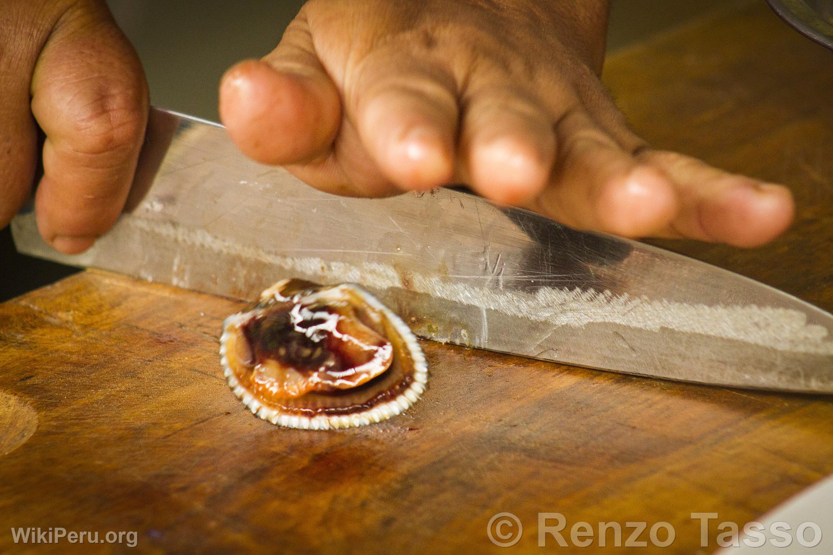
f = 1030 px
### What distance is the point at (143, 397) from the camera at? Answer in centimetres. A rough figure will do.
23 cm.

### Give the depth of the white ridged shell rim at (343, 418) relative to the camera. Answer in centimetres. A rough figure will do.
22 cm.

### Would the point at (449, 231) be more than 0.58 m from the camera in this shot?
No.

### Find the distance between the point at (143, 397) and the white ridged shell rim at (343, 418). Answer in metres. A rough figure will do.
0.05 m.

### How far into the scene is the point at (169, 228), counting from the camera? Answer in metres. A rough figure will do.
0.28 m.

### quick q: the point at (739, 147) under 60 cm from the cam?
Yes.

